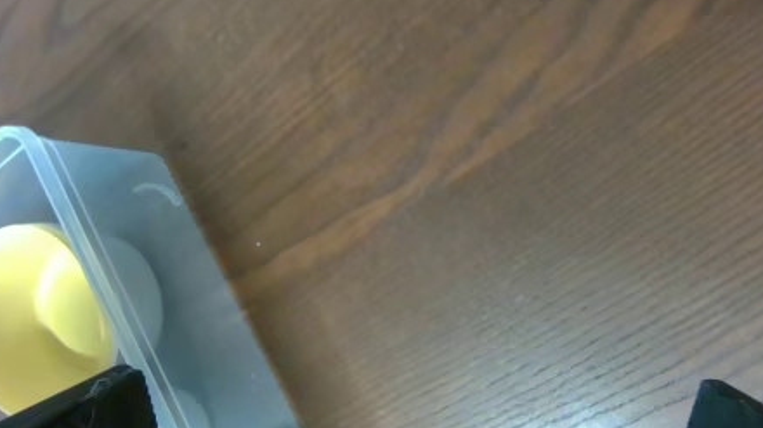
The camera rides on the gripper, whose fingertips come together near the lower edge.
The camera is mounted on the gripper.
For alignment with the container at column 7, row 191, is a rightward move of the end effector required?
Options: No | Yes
No

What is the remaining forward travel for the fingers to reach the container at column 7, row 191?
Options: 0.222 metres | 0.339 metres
0.222 metres

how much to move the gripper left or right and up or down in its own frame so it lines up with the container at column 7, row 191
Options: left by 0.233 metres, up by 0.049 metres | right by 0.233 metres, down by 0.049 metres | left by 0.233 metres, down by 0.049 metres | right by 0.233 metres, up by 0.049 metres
left by 0.233 metres, down by 0.049 metres

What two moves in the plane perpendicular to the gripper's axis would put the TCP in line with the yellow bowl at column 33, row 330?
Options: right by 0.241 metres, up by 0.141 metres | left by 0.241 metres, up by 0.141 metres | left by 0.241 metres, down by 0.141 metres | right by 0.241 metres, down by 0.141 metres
left by 0.241 metres, down by 0.141 metres

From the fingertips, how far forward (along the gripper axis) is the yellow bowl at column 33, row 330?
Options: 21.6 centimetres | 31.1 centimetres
21.6 centimetres

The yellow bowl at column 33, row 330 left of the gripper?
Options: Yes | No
Yes

